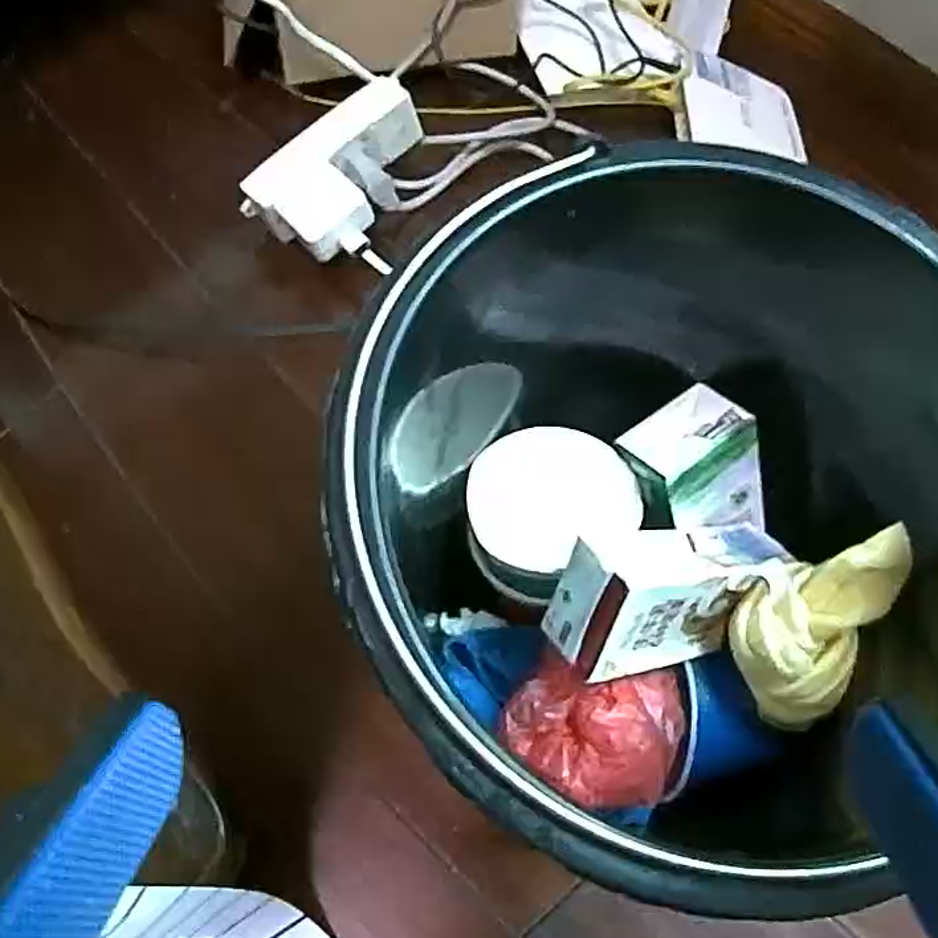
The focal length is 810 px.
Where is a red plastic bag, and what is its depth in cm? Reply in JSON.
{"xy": [607, 742], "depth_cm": 31.1}
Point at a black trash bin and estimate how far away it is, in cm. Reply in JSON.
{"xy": [607, 282], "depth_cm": 30.7}
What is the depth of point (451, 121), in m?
0.589
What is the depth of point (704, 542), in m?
0.349
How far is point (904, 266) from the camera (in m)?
0.261
